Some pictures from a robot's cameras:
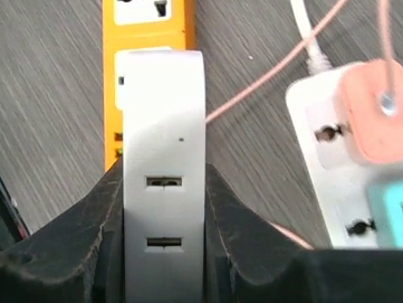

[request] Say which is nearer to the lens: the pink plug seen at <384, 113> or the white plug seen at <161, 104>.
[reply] The white plug
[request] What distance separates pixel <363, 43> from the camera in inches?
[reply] Roughly 11.0 in
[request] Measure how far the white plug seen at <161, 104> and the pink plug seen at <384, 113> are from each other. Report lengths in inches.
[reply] Roughly 5.2 in
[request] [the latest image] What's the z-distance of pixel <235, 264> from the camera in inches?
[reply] Roughly 2.9 in
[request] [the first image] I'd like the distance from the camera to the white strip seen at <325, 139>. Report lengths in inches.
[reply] Roughly 9.9 in
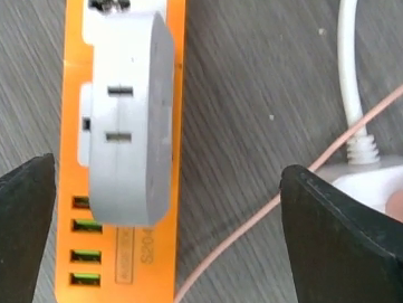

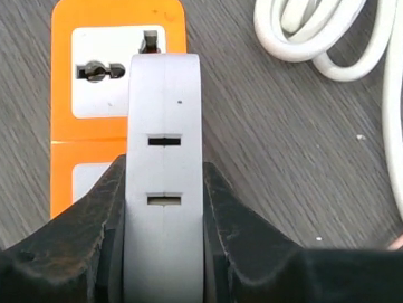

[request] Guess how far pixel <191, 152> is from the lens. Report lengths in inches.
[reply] Roughly 4.3 in
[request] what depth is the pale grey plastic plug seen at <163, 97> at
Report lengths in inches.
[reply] Roughly 4.4 in
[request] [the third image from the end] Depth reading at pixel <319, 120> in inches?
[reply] Roughly 9.9 in
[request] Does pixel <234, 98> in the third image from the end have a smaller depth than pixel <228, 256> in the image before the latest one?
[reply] Nope
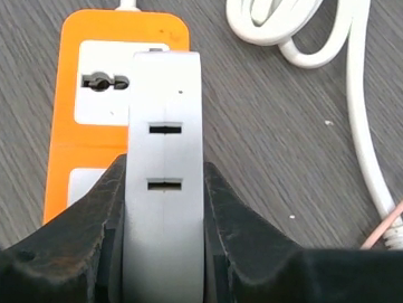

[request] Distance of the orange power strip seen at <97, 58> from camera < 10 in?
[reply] Yep
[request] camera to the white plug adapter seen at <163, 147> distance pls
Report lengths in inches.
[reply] Roughly 4.2 in
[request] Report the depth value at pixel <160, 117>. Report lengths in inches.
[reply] Roughly 4.2 in
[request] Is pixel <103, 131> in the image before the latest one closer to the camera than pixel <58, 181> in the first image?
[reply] Yep
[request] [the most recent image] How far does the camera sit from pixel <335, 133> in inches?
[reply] Roughly 8.0 in
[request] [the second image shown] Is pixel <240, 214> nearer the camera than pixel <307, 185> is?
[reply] Nope
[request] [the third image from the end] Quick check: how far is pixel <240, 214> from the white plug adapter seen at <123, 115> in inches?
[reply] Roughly 4.4 in
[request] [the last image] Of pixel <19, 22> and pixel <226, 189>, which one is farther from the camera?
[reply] Pixel <19, 22>
